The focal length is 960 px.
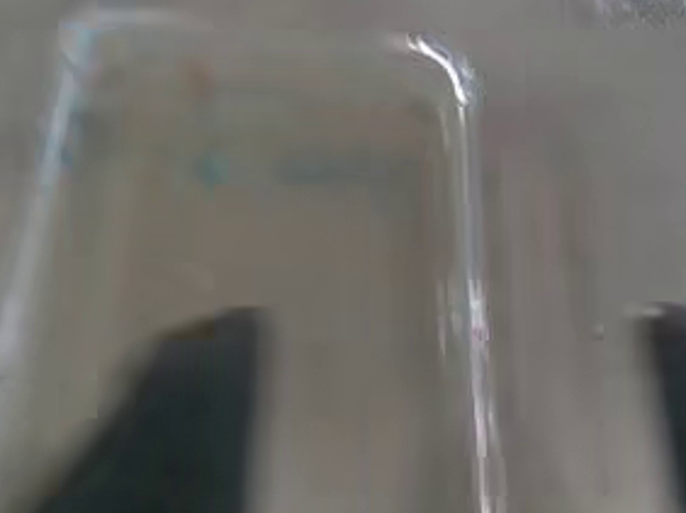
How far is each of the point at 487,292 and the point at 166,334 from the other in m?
0.04

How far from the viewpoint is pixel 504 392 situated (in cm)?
12.1

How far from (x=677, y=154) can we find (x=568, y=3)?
1.53 inches

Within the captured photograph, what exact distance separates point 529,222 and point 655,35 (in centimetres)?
5.6

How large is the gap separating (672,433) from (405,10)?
0.10 metres

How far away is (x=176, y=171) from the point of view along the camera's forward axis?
0.14m

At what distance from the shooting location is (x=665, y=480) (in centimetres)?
11.6

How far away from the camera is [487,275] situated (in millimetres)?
133

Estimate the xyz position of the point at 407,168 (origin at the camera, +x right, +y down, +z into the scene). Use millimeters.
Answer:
(10, -13, 143)

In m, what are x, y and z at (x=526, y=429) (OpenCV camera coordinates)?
(0.023, 0.021, 0.118)

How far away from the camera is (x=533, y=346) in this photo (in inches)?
4.97

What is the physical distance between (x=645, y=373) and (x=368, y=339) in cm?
3.7

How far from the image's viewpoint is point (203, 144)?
5.54 inches

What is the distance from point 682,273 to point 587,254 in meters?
0.01

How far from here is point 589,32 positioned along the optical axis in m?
0.17

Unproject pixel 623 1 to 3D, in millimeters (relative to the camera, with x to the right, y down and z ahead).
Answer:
(52, -47, 178)

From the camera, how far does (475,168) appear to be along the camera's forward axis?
14.5cm

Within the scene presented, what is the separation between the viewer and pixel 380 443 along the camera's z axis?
11.3cm
